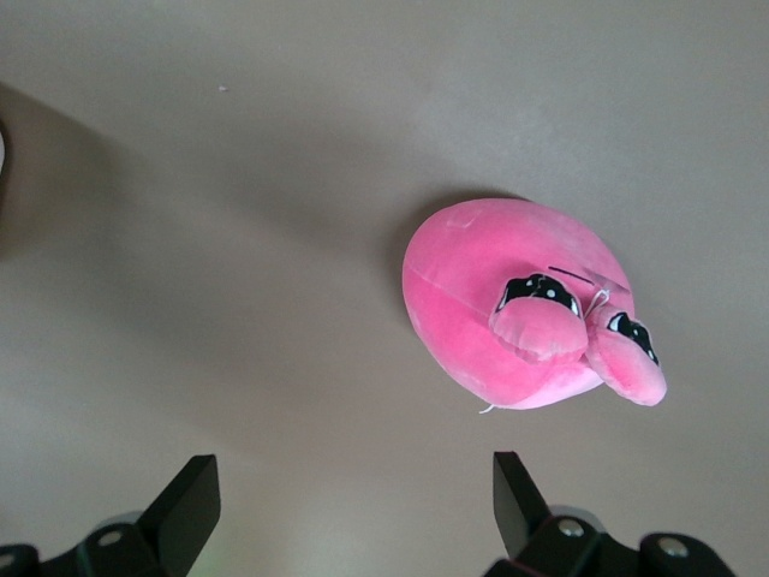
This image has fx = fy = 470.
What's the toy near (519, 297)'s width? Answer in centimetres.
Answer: 16.1 cm
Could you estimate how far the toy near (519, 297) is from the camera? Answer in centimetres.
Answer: 26.1 cm
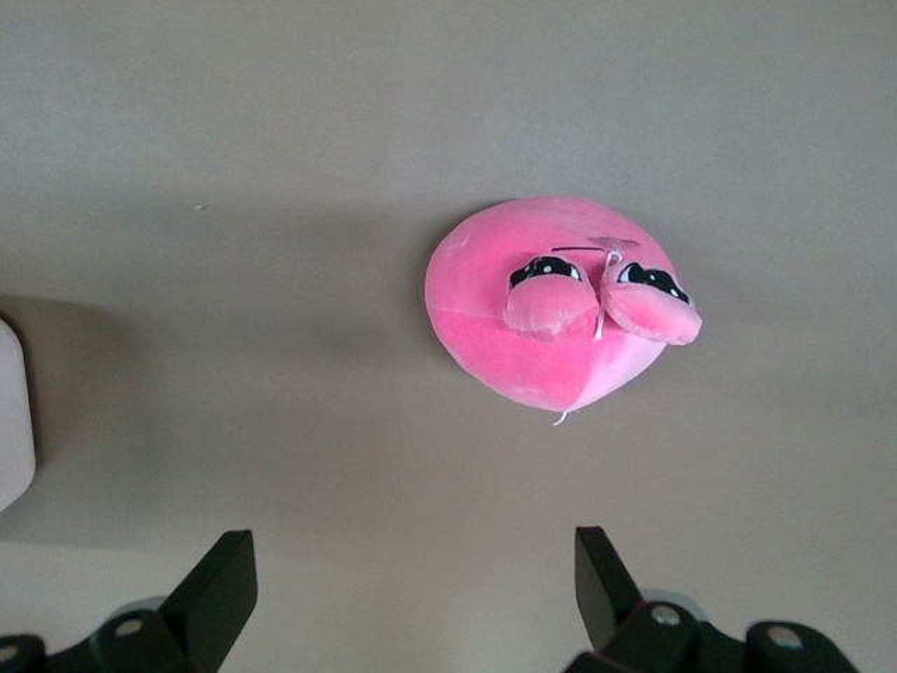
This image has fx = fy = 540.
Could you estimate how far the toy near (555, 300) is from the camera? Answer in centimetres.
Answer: 28.2 cm
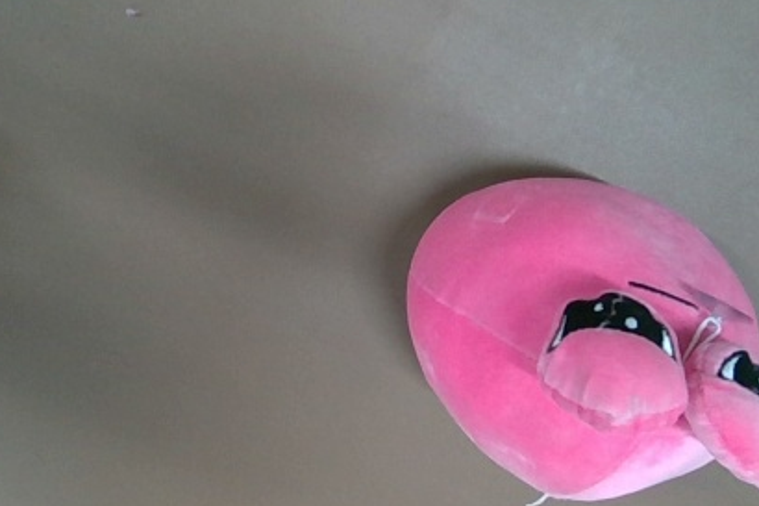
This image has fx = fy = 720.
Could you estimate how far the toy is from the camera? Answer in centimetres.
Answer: 26.6 cm
